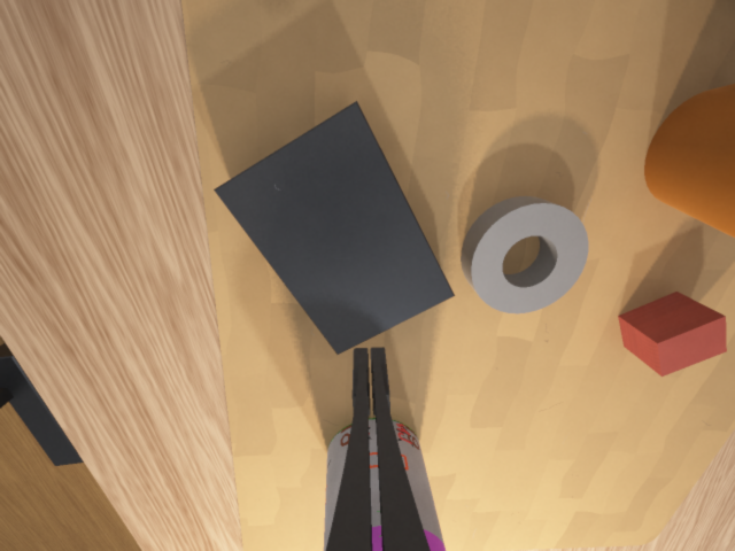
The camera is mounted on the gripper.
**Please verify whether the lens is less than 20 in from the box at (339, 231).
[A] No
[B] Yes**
[B]

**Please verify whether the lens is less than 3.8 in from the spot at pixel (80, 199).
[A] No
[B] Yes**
[A]

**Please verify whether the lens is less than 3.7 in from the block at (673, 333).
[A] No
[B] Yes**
[A]

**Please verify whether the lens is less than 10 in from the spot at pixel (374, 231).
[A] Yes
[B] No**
[A]

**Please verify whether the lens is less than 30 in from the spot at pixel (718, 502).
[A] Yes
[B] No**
[A]

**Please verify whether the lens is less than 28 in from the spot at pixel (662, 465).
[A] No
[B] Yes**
[B]

